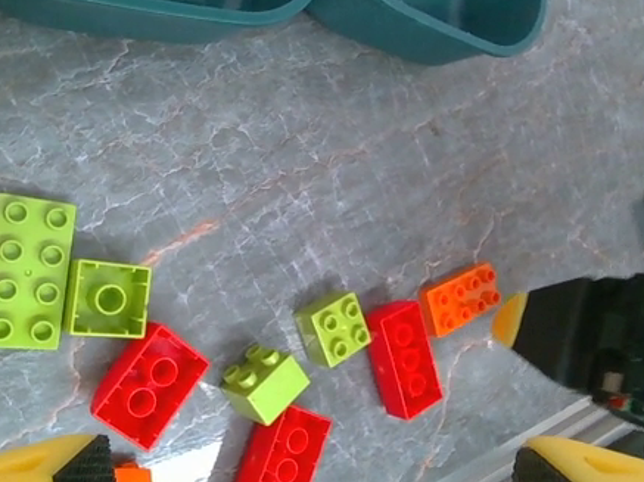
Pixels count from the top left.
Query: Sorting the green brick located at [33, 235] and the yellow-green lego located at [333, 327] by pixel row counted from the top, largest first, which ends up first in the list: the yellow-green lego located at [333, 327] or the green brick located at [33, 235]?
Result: the yellow-green lego
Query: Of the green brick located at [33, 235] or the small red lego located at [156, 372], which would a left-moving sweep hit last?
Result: the green brick
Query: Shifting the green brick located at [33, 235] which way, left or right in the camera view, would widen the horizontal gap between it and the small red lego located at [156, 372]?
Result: left
